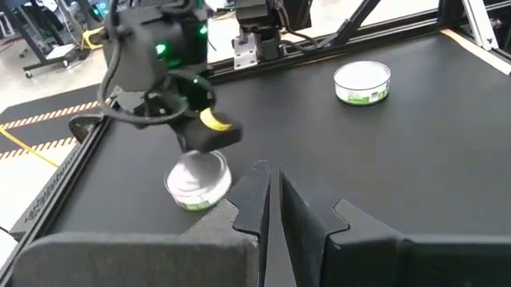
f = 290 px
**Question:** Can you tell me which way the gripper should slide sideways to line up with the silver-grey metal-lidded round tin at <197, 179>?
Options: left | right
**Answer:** left

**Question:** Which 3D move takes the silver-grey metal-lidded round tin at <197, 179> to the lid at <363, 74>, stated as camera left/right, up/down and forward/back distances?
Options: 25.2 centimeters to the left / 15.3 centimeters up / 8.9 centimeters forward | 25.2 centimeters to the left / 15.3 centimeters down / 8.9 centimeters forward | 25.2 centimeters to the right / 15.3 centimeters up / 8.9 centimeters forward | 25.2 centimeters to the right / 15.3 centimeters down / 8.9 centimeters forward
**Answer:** 25.2 centimeters to the right / 15.3 centimeters up / 8.9 centimeters forward

